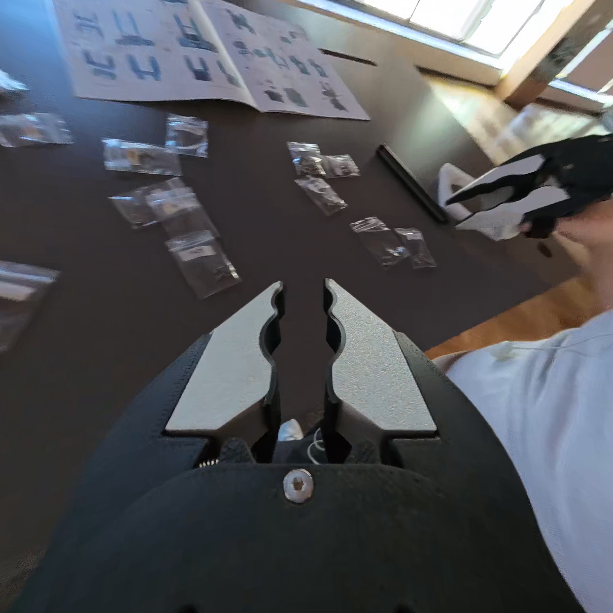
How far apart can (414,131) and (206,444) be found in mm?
612

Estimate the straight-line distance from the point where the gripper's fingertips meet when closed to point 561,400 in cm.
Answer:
20.2

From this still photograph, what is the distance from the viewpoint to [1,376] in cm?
15.5

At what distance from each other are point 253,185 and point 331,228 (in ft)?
0.332

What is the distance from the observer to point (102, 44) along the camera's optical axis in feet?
1.004

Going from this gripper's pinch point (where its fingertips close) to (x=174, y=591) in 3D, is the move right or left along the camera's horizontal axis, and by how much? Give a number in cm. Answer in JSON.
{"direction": "left", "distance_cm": 1.9}

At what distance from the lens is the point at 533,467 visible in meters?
0.170

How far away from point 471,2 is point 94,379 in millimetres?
5928

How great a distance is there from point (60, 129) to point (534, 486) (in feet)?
1.557

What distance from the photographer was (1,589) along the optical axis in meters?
0.123

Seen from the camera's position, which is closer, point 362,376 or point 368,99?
point 362,376

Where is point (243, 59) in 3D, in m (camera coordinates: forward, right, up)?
(0.393, -0.096, 0.378)

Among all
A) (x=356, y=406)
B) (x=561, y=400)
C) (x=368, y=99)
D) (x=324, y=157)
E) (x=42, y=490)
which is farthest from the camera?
(x=368, y=99)

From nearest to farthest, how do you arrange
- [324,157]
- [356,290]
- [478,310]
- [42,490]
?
[42,490] → [356,290] → [478,310] → [324,157]

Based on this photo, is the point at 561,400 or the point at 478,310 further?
the point at 478,310

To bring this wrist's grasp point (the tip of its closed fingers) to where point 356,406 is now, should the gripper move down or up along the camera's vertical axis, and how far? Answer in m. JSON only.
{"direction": "down", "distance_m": 0.041}

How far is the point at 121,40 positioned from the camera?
31.6cm

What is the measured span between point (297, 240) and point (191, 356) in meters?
0.214

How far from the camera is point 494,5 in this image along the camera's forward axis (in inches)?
146.41

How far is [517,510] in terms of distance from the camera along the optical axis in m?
0.050

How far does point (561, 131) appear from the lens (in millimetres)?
4897

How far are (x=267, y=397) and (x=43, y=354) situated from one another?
0.184 metres

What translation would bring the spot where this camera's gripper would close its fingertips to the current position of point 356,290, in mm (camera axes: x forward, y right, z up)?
(125, 54, 3)

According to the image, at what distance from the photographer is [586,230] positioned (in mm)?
300

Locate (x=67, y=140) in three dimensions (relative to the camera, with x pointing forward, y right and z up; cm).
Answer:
(23.8, -22.1, 15.4)

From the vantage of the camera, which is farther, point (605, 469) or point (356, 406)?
point (605, 469)

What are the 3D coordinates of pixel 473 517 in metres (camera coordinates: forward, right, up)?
(0.046, 0.030, -0.038)
